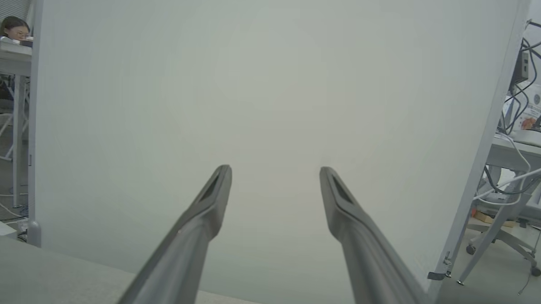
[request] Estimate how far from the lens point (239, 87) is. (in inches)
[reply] 21.4 in
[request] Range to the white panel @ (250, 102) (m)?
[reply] 0.546 m
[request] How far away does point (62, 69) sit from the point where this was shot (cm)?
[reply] 59.9 cm
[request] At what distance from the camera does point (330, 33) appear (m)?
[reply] 0.502 m
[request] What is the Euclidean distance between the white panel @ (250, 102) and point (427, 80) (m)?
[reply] 0.404 m
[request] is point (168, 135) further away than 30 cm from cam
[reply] Yes
